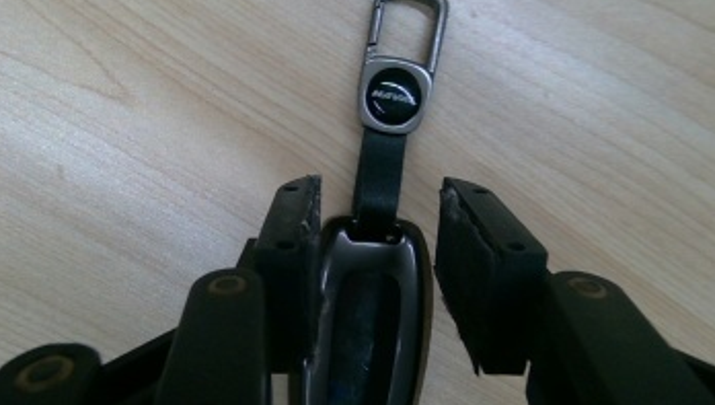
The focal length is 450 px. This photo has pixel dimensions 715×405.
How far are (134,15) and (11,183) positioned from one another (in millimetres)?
60

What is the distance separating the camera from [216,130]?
129 millimetres

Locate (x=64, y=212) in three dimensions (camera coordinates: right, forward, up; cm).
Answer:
(-8.6, 12.8, -0.3)

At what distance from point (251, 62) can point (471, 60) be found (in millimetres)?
65

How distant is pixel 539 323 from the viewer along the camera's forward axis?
0.237 ft

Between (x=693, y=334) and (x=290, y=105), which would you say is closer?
(x=290, y=105)

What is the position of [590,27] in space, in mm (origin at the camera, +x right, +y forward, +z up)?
(71, 136, 53)

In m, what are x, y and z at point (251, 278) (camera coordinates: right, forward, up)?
(-0.017, 0.072, -0.012)

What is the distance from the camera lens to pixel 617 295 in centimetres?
7.0

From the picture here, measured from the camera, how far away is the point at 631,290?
6.03 inches

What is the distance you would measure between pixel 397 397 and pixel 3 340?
0.393ft

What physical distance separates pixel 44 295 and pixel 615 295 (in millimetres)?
148

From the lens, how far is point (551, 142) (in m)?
0.141

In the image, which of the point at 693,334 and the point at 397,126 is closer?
the point at 397,126

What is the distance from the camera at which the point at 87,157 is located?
12.6 centimetres

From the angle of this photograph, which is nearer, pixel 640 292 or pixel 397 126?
pixel 397 126

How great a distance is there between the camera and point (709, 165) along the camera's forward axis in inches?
5.84

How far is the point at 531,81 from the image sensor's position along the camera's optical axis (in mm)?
137

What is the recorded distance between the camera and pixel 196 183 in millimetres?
131

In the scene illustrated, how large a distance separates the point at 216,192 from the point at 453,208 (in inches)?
2.83
